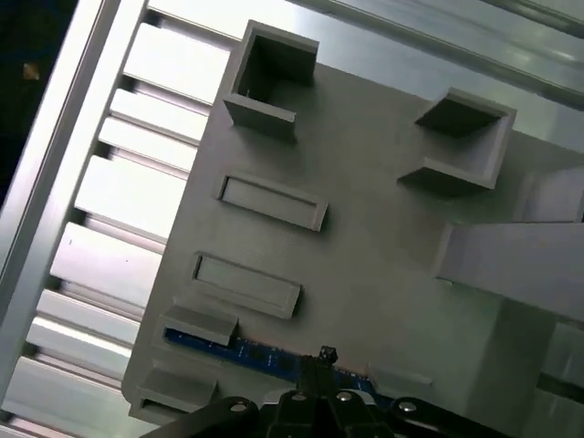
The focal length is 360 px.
camera to the spot at [130, 246] distance pls
A rough figure will do. Write numbers in words.

Twenty centimetres.

How far is the spot at [151, 242] from me, looking through this camera? A rough figure will do. Write numbers in words.

Twenty centimetres.

For my depth test, please say which of the spot at [151, 83] and the spot at [530, 272] is the farther object.

The spot at [151, 83].

Looking at this photo, what's the depth of the spot at [141, 126]? A rough figure will do. Write numbers in words.

Twenty centimetres.

How far is the spot at [530, 272] located from the spot at [151, 83]? A rough figure will do. Write numbers in words.

Twenty centimetres.

Range to the spot at [457, 381]? A rough figure will do. Write numbers in words.

Twenty centimetres.

I want to know how far the spot at [46, 329] is from the camera. A rough figure will do. Write numbers in words.

Twenty centimetres.

